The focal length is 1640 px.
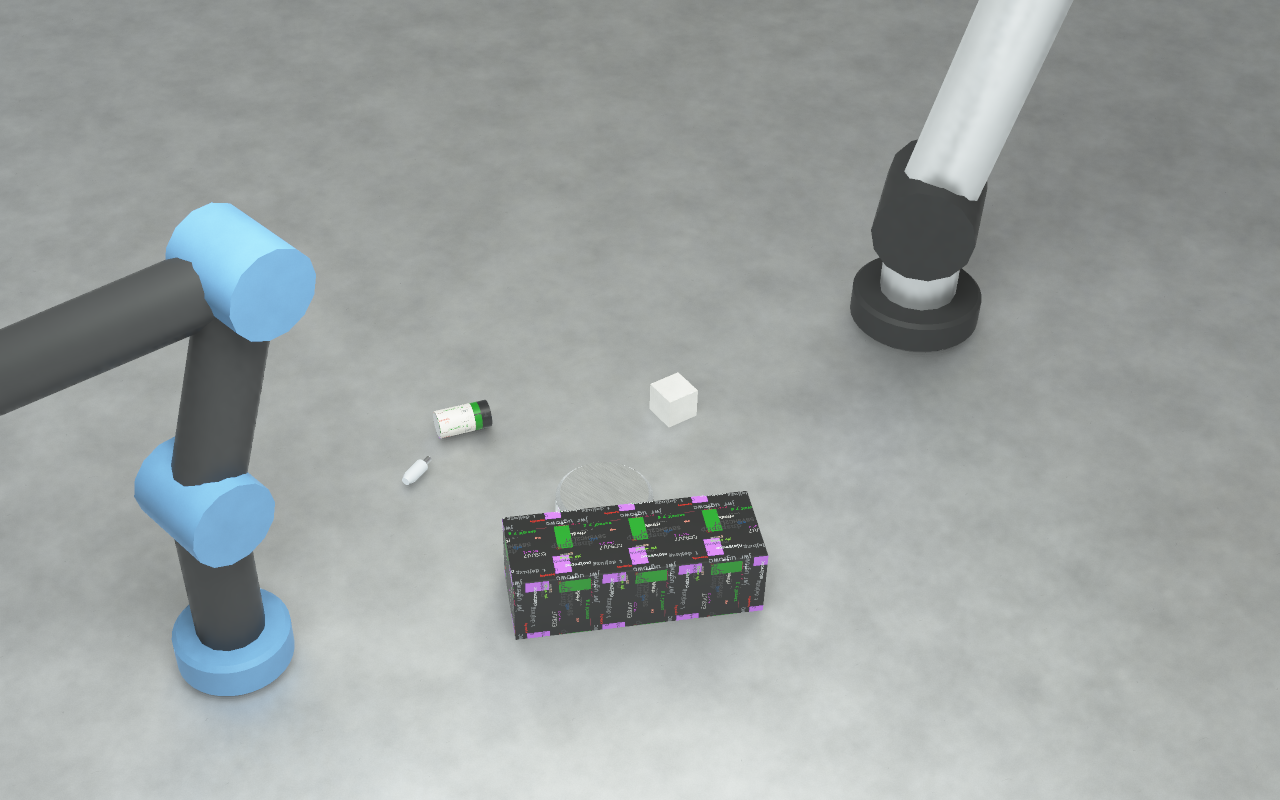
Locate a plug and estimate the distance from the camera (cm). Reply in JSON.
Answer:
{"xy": [416, 470], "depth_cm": 147.2}

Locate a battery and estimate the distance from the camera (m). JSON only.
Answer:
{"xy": [462, 418], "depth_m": 1.511}

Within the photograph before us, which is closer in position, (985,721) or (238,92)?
(985,721)

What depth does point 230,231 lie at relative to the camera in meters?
1.103

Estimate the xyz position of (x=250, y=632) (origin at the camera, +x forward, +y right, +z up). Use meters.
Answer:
(1.276, -0.303, -0.181)

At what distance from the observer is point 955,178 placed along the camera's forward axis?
60.12 inches

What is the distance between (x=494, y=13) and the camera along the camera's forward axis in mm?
2163

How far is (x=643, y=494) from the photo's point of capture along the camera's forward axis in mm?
1420

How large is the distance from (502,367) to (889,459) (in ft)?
1.264

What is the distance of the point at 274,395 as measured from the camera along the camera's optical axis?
1.564 meters

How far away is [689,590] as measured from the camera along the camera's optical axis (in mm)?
1335

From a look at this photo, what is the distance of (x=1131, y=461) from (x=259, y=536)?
79.8cm

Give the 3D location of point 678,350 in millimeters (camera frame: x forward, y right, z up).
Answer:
(1629, 38, 49)

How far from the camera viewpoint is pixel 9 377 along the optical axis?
3.606 feet

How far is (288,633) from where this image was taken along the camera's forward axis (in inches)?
51.03

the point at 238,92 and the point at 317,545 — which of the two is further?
the point at 238,92

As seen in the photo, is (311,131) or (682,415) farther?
(311,131)

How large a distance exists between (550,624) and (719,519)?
163mm

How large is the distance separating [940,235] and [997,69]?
174mm
